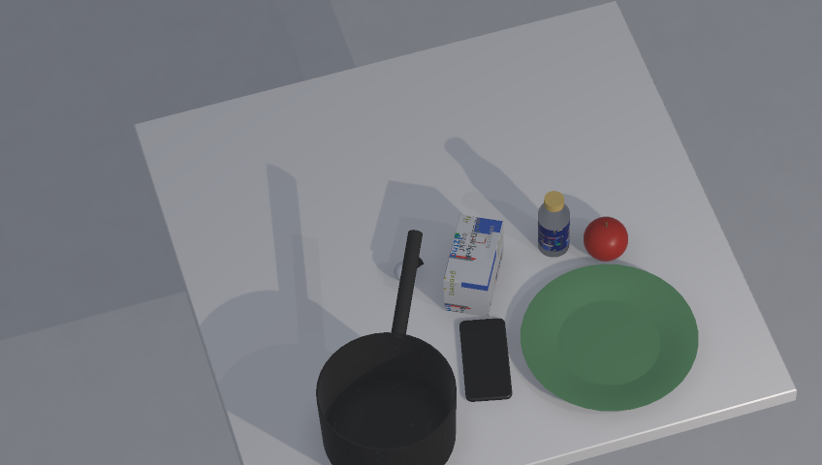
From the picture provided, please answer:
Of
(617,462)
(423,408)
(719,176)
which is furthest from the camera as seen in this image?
(719,176)

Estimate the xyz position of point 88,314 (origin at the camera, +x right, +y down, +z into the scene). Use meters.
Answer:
(-0.596, 0.151, 5.418)

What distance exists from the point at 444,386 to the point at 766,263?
1.35 metres

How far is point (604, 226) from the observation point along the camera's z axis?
14.395ft

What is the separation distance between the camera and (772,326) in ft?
17.56

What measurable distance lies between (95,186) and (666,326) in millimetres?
1606

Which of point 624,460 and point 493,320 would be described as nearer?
point 493,320

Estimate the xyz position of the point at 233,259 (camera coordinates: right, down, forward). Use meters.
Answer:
(-0.270, 0.040, 4.451)

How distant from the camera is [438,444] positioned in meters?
4.16

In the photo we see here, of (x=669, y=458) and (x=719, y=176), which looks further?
(x=719, y=176)

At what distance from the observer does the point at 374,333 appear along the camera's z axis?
4.22 m

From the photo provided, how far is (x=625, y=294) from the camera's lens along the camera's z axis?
14.367ft

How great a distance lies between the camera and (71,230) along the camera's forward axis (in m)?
5.53

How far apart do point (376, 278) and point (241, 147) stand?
33.2 cm

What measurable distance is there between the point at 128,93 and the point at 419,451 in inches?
70.41

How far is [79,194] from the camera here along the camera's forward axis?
558.4 cm

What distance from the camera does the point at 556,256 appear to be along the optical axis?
4432mm

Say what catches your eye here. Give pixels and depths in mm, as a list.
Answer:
- bottle [553,225]: 4368 mm
- box [473,265]: 4331 mm
